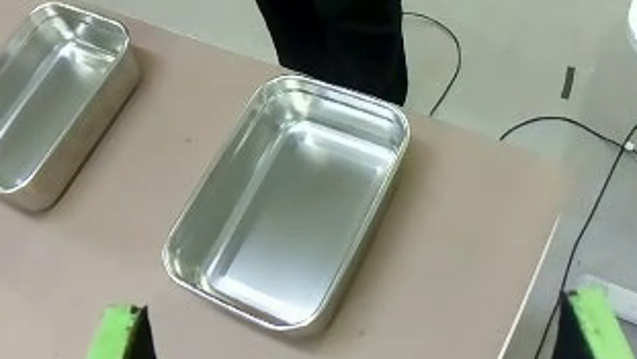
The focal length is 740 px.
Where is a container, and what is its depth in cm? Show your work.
Location: (271, 230)
Edges: (233, 311), (343, 91)
Size in pixels = √((343 - 233)² + (311 - 91)²) = 246 px
Physical size ≈ 18.3 cm
Distance from the camera = focal length × physical size / size in pixels = 740 × 18.3 / 246 = 55.0 cm
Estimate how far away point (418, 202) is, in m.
0.55
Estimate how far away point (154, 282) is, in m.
0.56
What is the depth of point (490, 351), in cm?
48.2
